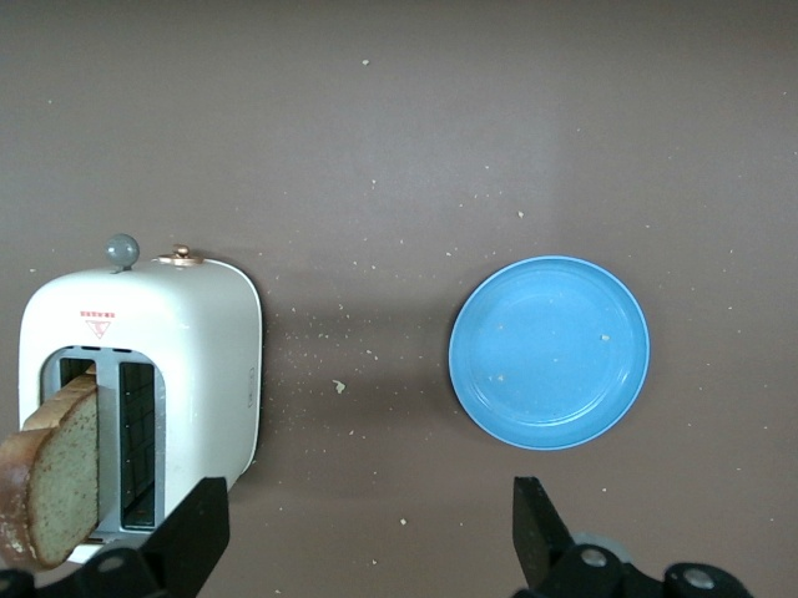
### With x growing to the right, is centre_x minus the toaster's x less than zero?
no

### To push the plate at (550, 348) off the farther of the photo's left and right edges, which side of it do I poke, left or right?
right

